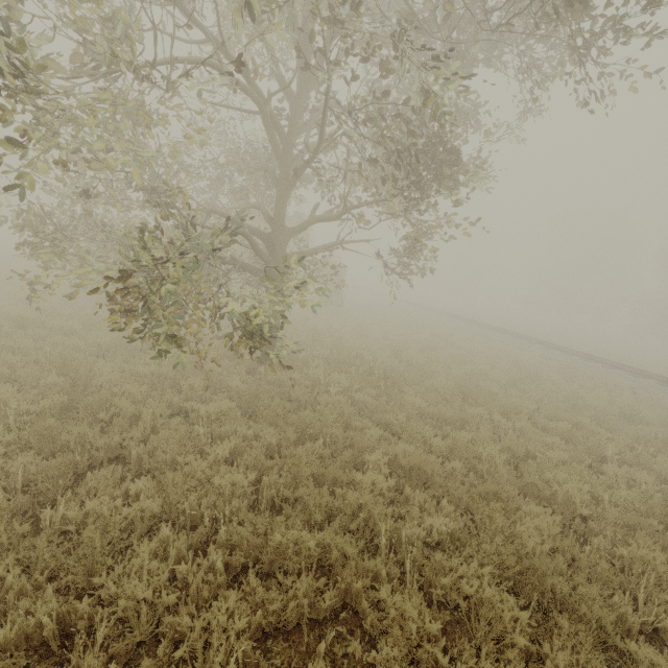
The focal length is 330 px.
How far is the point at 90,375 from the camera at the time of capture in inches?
294

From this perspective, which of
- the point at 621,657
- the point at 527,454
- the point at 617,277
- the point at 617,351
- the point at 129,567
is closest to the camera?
the point at 129,567

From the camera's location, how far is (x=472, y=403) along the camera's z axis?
1012 centimetres

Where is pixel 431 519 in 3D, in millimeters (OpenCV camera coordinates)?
(1399, 2656, 4789)

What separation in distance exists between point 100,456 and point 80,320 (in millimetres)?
7587

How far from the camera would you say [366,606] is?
3619mm

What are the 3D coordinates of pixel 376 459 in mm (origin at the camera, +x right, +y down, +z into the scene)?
(752, 2239, 5945)

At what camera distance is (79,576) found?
330 cm

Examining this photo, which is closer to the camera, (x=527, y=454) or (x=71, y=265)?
(x=71, y=265)

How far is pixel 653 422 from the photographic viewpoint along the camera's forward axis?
37.1 feet

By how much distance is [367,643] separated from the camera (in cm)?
340

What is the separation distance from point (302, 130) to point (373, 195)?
3.28 meters

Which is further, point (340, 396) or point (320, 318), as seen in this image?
point (320, 318)

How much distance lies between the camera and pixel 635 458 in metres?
8.16

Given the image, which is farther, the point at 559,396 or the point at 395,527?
the point at 559,396

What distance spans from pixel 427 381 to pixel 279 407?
5.54m

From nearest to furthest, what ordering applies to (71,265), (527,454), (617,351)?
(71,265), (527,454), (617,351)

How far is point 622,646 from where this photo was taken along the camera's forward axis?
346 centimetres

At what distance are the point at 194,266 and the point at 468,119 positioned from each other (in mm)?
10124
